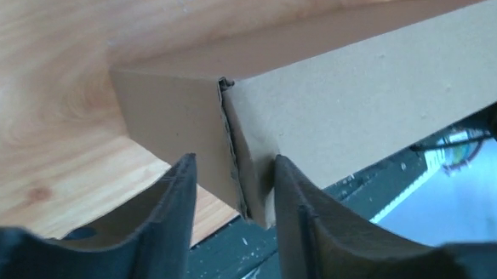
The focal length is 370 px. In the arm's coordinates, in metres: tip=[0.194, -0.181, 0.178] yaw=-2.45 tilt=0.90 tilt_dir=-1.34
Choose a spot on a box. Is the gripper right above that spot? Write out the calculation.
Box: at (324, 89)
Going straight down, the gripper lands at: (218, 155)
Offset right in the image ≈ 0.043 m
Offset up in the image ≈ 0.029 m
Image right, in the arm's axes = (cos(yaw), sin(yaw)) = (cos(-2.45), sin(-2.45)) = (-0.770, -0.638)
Image up, in the arm's axes = (-sin(yaw), cos(yaw)) = (0.638, -0.770)
Move = offset right · image right + offset up · image up = 0.043 · (-0.770, -0.638) + 0.029 · (0.638, -0.770) = (-0.015, -0.050) m
New position = tip + move = (0.194, -0.181) + (-0.015, -0.050) = (0.179, -0.231) m
Distance to move = √((-0.015)² + (-0.050)²) = 0.052 m
Lined up (within 0.02 m)? 0.052 ≥ 0.02, so no
